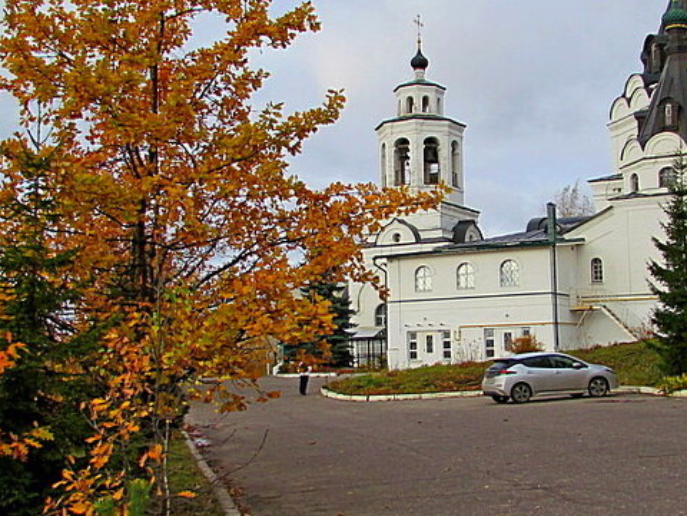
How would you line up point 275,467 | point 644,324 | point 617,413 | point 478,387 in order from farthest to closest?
point 644,324 > point 478,387 > point 617,413 > point 275,467

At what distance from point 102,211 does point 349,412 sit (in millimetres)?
20240

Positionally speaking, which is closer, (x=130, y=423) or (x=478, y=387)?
(x=130, y=423)

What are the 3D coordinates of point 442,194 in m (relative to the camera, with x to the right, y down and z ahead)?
(0.95, -0.61, 9.68)

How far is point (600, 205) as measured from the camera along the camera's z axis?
60146 mm

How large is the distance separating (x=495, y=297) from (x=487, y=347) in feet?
9.23

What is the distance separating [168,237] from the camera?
9.04 m

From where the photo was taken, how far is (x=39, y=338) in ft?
31.8

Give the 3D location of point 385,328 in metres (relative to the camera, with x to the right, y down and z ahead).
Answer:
(2.74, 4.51, 65.55)

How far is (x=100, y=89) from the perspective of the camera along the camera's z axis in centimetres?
834

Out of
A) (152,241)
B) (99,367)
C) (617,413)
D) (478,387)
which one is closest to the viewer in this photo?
(99,367)

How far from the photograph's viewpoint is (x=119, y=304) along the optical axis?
9.50 metres

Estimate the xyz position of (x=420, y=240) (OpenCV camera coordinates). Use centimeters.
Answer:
(478, -112, 6328)

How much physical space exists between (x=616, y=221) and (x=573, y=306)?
516 centimetres

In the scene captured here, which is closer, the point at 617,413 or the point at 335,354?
the point at 335,354

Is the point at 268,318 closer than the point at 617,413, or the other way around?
the point at 268,318

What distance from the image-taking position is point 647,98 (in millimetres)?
58535

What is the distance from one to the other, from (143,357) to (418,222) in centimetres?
6068

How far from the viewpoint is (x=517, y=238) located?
5779 cm

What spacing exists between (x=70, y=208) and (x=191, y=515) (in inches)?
140

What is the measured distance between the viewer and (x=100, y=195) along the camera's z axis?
8335mm

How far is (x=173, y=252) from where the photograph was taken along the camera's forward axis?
350 inches

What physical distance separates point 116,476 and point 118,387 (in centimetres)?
93
